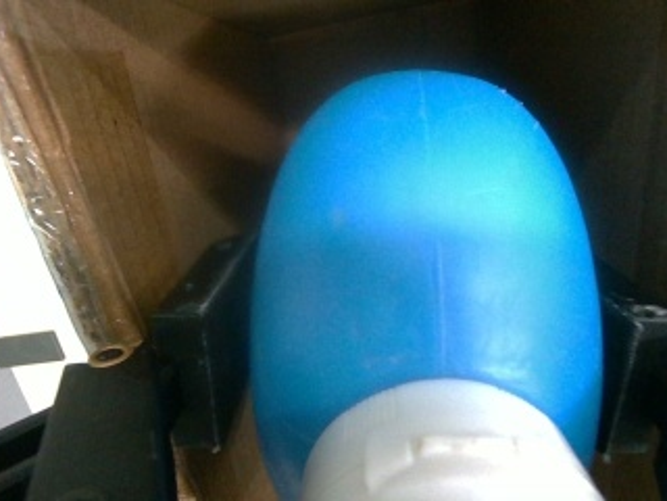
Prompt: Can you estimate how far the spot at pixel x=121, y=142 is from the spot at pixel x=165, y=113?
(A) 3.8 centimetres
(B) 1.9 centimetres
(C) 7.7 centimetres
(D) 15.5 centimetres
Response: (B)

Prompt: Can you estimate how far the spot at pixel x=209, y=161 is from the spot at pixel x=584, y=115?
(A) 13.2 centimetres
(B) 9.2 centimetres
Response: (B)

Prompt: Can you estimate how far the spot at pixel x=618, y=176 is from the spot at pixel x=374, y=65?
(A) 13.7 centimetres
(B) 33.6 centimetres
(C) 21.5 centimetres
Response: (A)

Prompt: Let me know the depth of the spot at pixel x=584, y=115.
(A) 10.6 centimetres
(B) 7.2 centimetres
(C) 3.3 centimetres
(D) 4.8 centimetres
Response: (A)

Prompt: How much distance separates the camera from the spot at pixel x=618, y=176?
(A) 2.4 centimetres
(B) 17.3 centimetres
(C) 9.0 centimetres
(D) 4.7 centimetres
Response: (C)

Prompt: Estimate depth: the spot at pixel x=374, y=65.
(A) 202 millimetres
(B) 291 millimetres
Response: (A)

